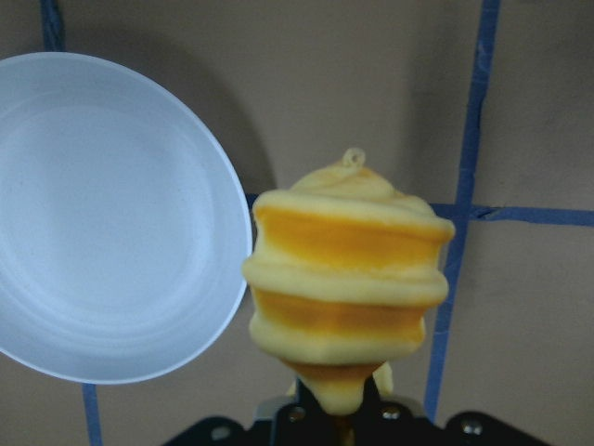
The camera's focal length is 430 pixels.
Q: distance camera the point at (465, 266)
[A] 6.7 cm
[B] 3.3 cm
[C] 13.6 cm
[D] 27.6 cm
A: D
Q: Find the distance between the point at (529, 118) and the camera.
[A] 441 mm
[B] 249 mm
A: B
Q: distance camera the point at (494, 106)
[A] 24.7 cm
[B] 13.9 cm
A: A
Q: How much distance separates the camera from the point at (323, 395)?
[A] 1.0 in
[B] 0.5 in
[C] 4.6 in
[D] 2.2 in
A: C
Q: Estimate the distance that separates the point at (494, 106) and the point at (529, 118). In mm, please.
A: 22 mm
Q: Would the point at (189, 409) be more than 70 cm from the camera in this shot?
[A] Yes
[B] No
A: B
